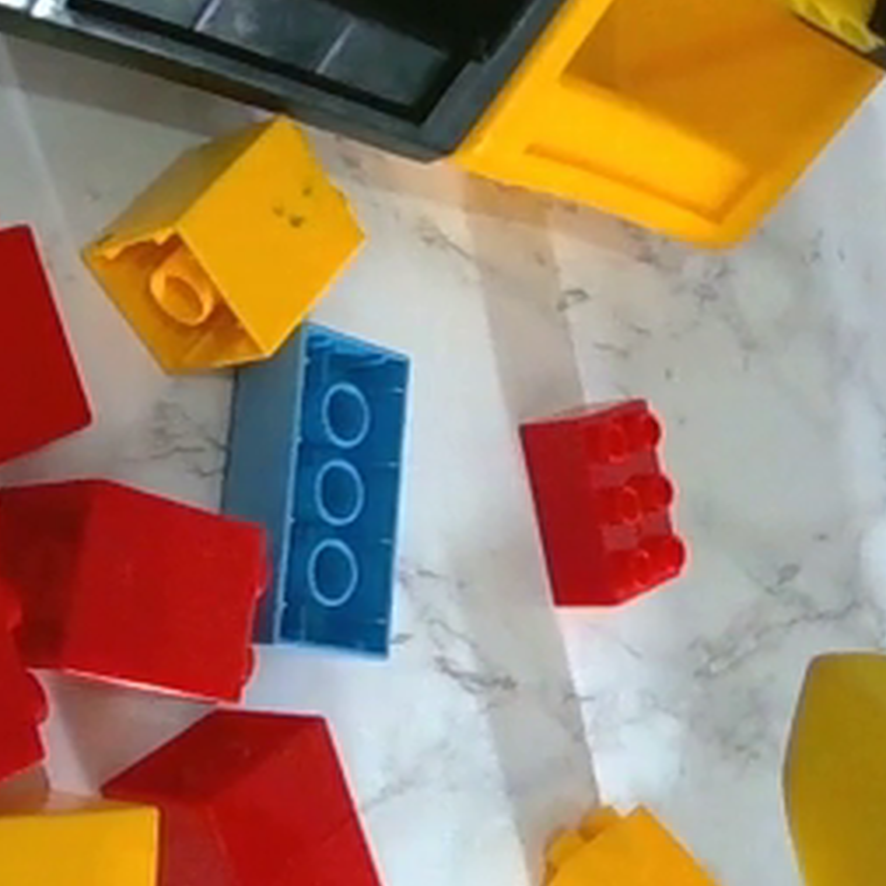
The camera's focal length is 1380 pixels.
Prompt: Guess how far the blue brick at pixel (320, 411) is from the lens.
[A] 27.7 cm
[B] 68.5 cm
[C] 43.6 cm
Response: A

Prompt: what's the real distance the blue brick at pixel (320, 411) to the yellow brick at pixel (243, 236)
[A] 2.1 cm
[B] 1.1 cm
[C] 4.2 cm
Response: C

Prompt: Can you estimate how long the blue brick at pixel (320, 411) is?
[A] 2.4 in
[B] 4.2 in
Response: A

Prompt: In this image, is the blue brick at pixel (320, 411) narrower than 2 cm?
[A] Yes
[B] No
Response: B

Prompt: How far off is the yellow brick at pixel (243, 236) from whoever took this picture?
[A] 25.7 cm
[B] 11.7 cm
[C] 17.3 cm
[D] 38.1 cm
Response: A

